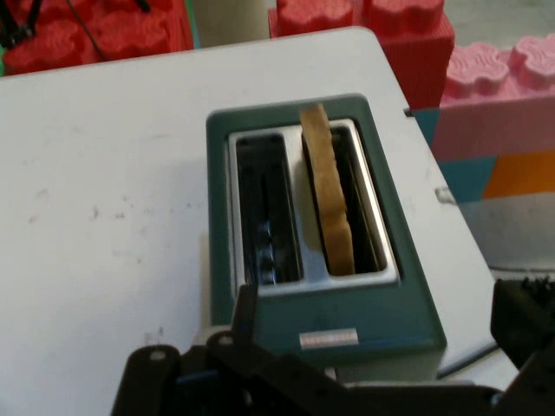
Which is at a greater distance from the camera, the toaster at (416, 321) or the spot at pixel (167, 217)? The spot at pixel (167, 217).
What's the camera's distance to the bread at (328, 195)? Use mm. Around 288 mm.
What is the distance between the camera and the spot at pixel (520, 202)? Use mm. Around 1249 mm.
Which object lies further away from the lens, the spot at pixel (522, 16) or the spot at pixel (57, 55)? The spot at pixel (522, 16).
